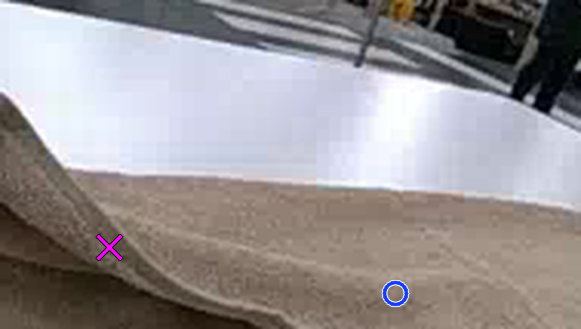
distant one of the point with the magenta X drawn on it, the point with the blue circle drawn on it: point with the blue circle drawn on it
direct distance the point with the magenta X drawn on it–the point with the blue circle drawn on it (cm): 17.2
